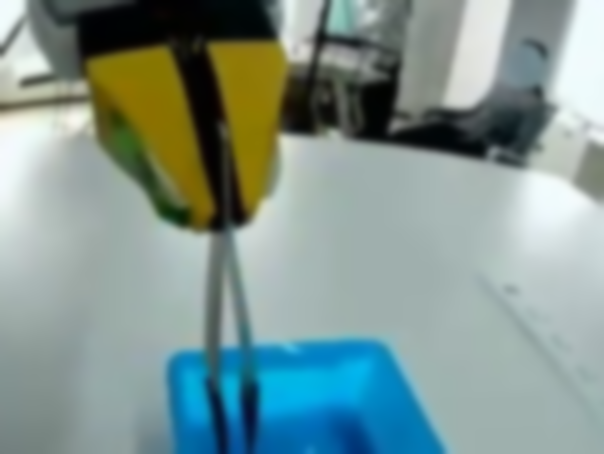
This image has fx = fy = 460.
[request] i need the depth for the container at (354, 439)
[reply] around 24.5 cm
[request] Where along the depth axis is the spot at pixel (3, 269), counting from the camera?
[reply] around 35.0 cm
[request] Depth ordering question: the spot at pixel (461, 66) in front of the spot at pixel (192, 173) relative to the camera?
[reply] no
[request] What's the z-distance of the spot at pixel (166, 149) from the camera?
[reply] around 9.6 cm
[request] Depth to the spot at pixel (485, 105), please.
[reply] around 222.1 cm
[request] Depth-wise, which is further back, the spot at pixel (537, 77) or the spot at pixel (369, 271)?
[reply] the spot at pixel (537, 77)
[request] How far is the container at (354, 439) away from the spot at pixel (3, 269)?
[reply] around 33.0 cm
